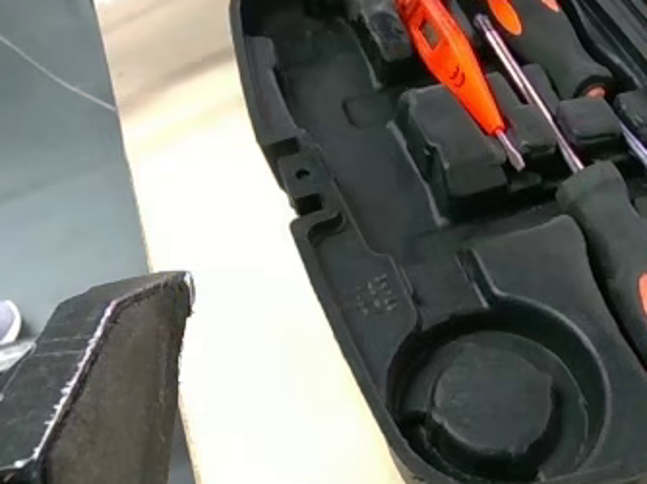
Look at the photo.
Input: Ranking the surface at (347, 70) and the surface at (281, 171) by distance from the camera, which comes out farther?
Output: surface at (347, 70)
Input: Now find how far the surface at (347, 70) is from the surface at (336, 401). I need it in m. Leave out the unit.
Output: 0.140
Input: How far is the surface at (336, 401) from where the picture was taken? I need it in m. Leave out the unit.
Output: 0.224
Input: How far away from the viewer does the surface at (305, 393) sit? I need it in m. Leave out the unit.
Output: 0.227
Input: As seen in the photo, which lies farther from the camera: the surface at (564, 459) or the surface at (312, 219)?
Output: surface at (312, 219)
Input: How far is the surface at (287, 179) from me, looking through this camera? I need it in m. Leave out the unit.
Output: 0.246
